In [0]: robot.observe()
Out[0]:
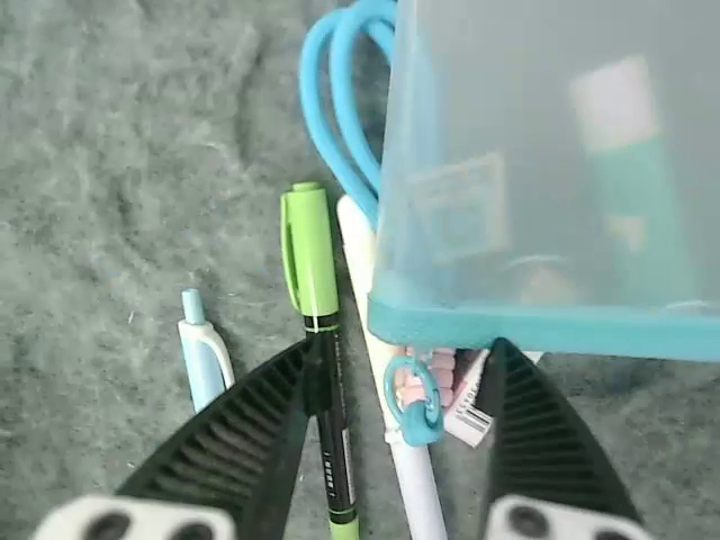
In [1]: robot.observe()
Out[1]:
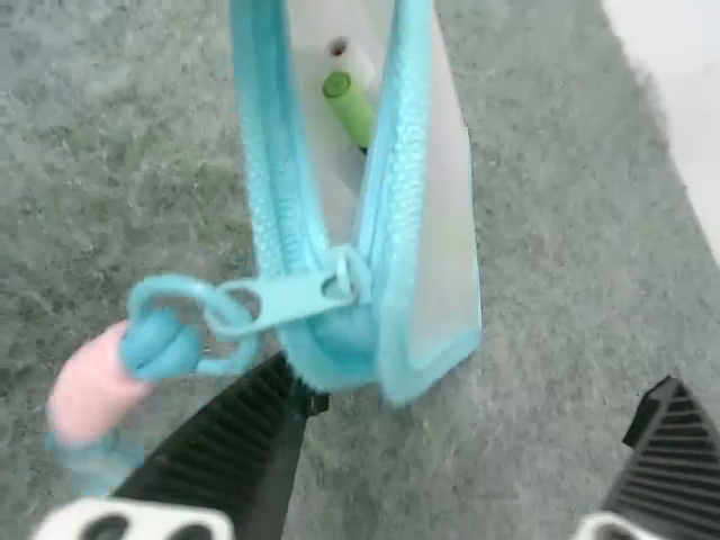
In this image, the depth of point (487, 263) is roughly 305 millimeters.
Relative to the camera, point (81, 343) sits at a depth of 208 millimeters.
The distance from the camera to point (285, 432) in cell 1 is 101 millimeters.
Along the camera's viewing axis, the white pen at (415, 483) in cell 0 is 175 millimeters out.
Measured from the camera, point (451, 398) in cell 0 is 160 millimeters away.
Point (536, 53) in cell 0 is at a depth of 150 millimeters.
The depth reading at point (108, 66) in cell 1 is 240 millimeters.
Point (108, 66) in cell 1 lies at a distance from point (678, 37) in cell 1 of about 384 millimeters.
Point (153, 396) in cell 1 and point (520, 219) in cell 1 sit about 233 millimeters from each other.
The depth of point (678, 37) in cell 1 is 373 millimeters.
